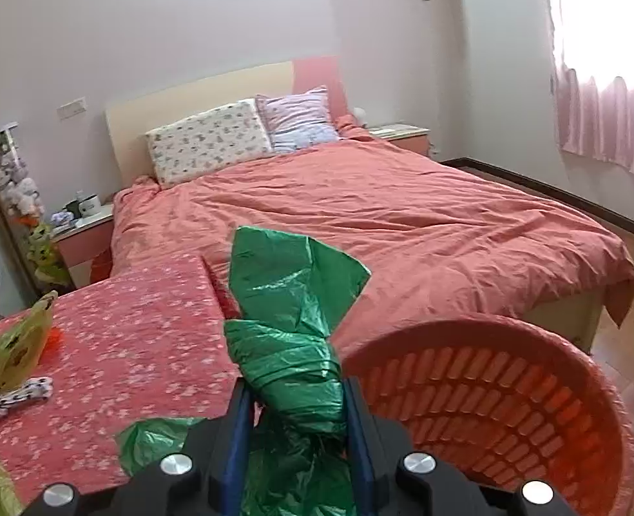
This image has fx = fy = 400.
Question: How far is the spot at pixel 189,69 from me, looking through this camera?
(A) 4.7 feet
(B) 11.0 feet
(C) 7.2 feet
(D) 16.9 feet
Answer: C

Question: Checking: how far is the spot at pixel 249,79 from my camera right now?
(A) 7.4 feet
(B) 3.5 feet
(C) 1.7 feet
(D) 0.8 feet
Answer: A

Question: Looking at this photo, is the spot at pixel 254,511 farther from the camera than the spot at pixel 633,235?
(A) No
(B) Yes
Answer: A

